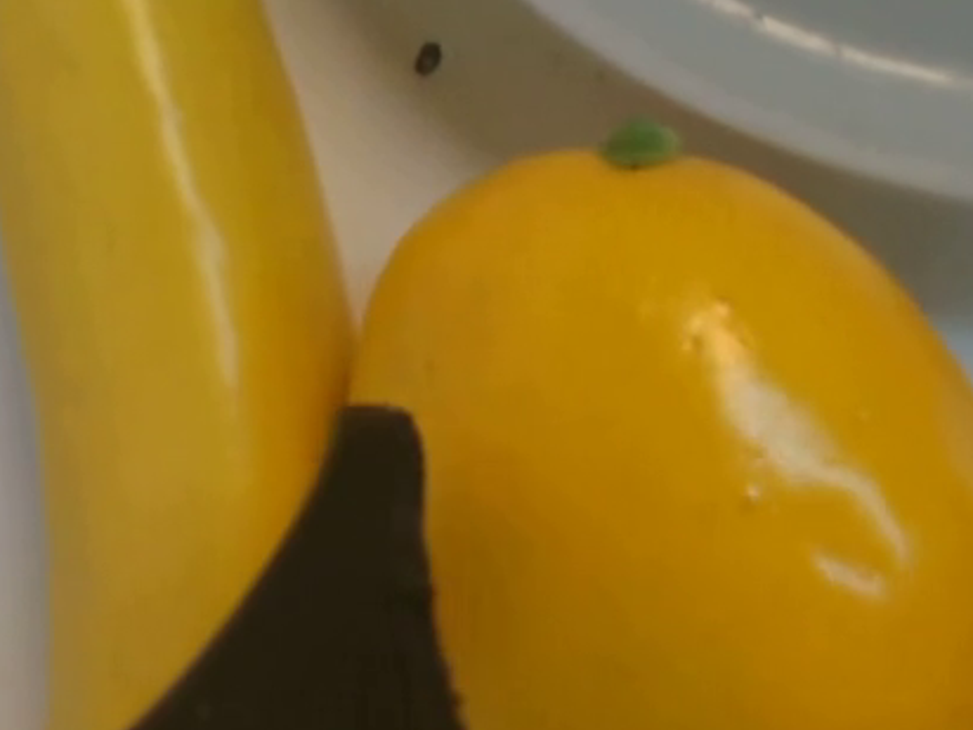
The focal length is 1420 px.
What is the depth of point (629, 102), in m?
0.167
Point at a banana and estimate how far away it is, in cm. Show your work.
Position in the image: (164, 227)
Edges: (0, 230), (319, 189)
Size in pixels = √((319 - 0)² + (230 - 189)²) = 322 px
Physical size ≈ 3.9 cm
Depth = focal length · physical size / size in pixels = 1420 · 3.9 / 322 = 17.2 cm
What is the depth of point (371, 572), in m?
0.083
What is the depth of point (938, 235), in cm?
15.8
